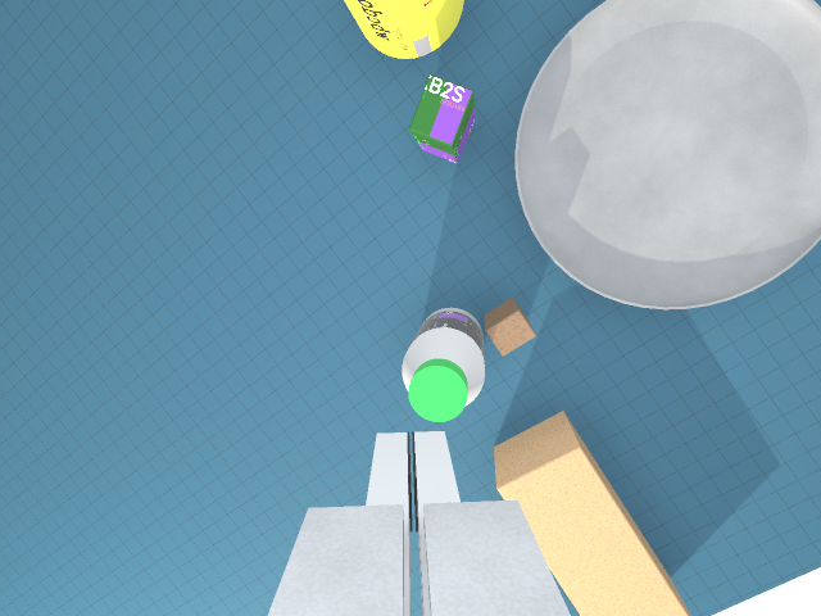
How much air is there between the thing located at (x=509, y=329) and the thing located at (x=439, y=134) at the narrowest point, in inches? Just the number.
4
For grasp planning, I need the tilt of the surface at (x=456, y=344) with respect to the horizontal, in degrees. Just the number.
64
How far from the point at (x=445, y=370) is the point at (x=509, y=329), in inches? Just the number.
3
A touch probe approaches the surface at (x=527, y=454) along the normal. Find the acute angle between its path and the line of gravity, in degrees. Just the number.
90
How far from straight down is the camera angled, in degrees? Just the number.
13
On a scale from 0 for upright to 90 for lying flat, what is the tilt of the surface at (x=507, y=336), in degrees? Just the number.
90
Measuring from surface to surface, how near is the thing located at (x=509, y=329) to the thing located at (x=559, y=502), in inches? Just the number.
3
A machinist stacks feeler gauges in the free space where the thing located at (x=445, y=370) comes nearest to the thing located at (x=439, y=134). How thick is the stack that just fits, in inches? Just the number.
4
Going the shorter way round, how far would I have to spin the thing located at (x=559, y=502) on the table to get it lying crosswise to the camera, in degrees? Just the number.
56
